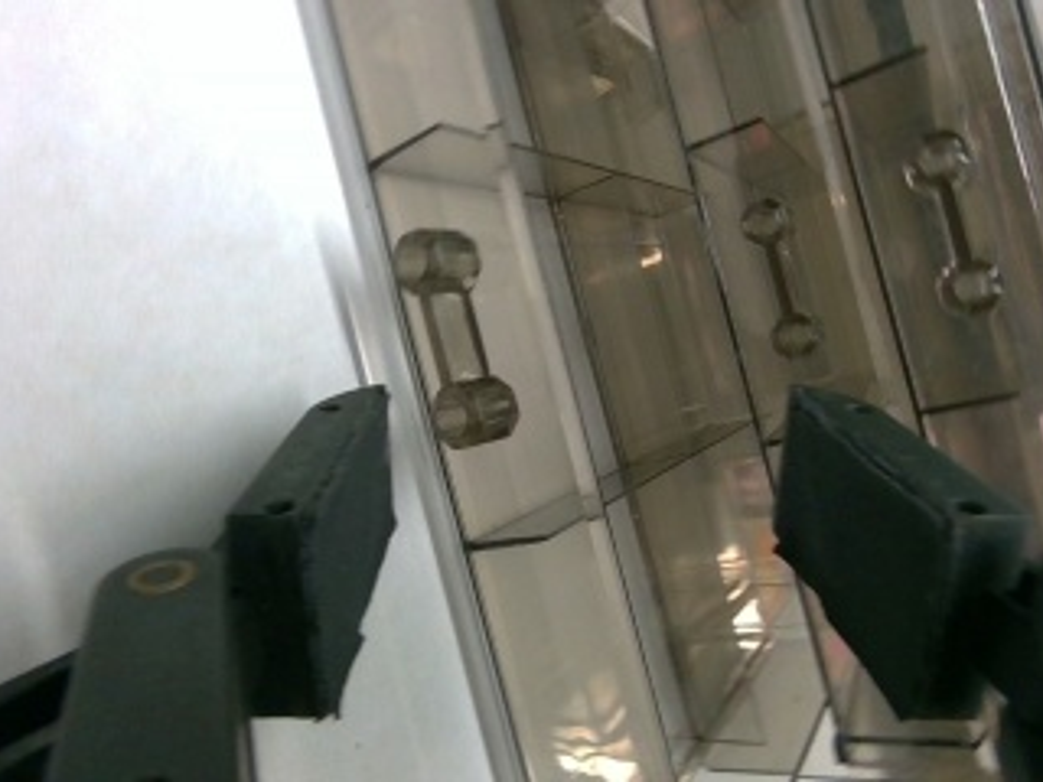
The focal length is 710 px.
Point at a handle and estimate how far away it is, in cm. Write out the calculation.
Pixel: (474, 412)
Opposite edges: (429, 231), (482, 443)
Apparent span = √((482 - 429)² + (443 - 231)²) = 219 px
Real span ≈ 3.4 cm
Depth = focal length × real span / apparent span = 710 × 3.4 / 219 = 11.0 cm
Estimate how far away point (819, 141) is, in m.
0.15
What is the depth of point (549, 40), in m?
0.18
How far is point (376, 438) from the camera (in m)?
0.08
